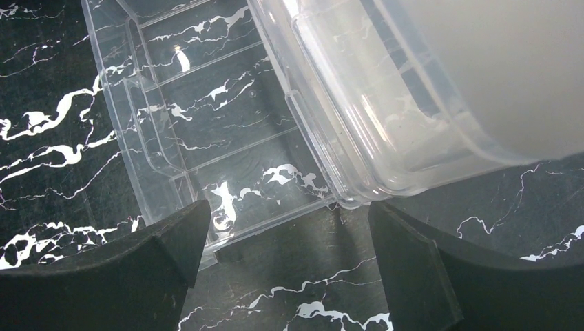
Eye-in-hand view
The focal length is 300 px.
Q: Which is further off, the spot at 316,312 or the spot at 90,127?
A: the spot at 90,127
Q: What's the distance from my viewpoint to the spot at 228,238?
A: approx. 237 millimeters
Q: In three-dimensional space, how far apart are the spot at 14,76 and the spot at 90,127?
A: approx. 92 millimeters
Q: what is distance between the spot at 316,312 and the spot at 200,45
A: approx. 245 millimeters
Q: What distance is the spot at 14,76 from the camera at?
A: approx. 271 millimeters
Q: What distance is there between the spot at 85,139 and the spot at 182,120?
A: approx. 88 millimeters
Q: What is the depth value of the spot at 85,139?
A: approx. 257 millimeters
